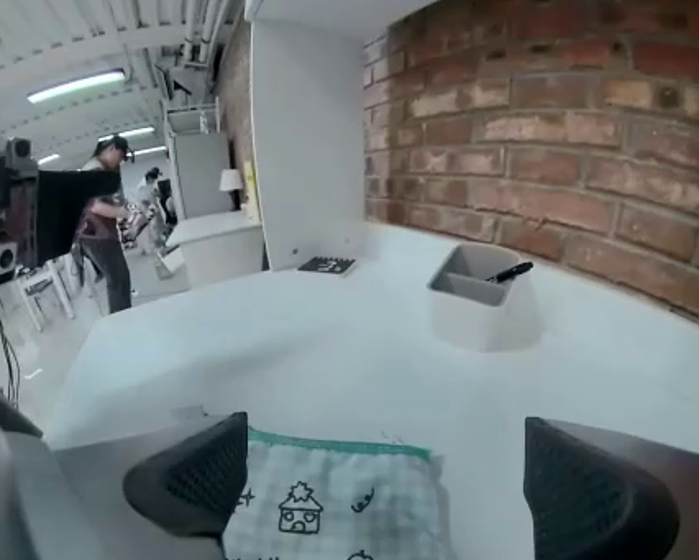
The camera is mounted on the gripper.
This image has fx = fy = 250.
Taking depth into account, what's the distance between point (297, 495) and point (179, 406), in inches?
About 6.2 in.
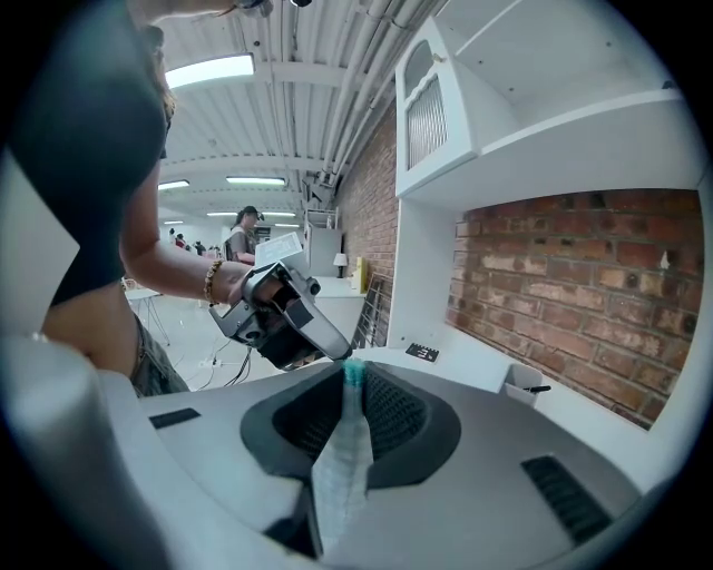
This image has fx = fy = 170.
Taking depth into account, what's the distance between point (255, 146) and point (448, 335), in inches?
About 149.9 in.
